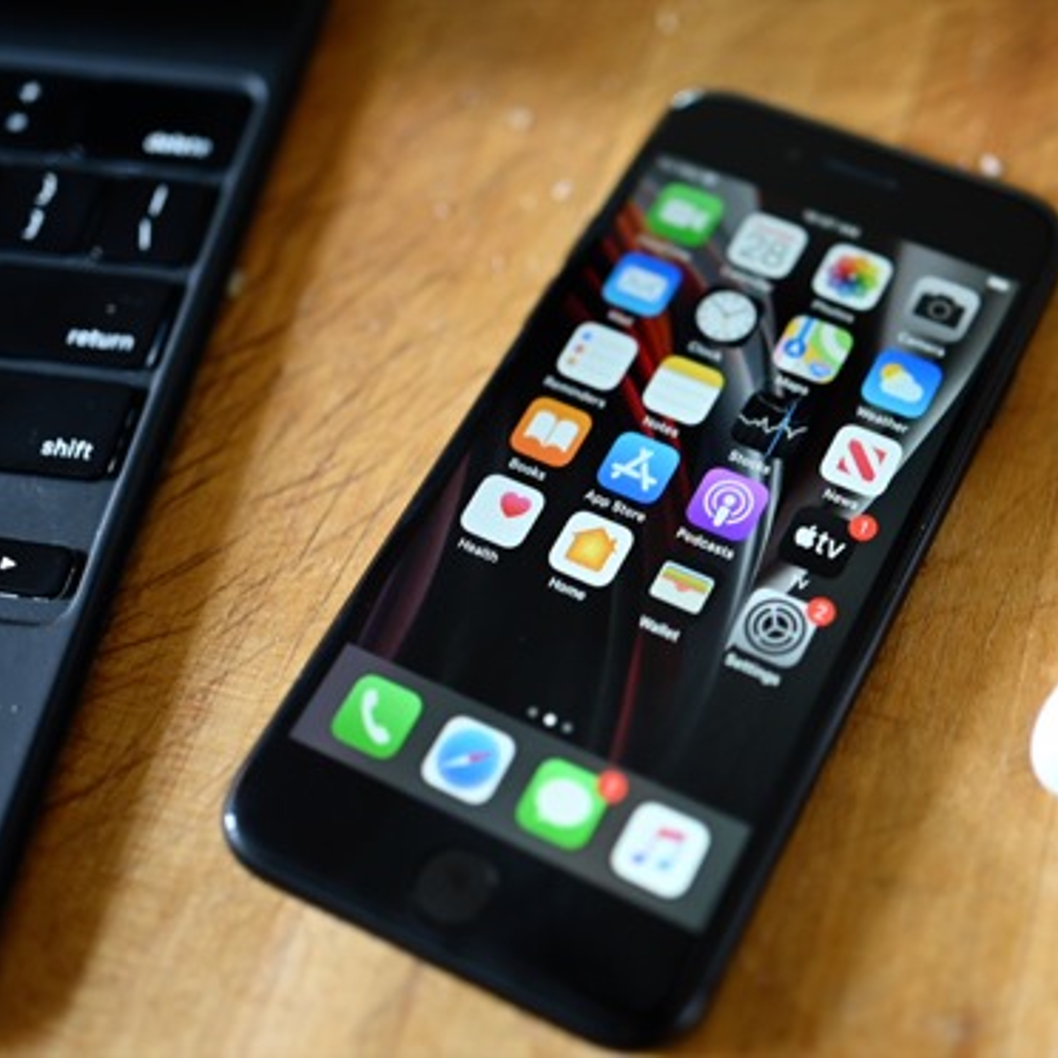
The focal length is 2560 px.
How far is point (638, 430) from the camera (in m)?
0.358
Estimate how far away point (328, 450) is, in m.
0.368
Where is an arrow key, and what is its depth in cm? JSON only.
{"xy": [9, 567], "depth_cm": 34.7}
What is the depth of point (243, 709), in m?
0.347
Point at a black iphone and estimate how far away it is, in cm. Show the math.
Pixel: (652, 573)
Opposite edges: (422, 948), (900, 155)
Span in pixels = sqrt((900 - 422)^2 + (948 - 155)^2) = 926 px
True span ≈ 12.5 cm
Depth = focal length * true span / span in pixels = 2560 * 12.5 / 926 = 34.6 cm
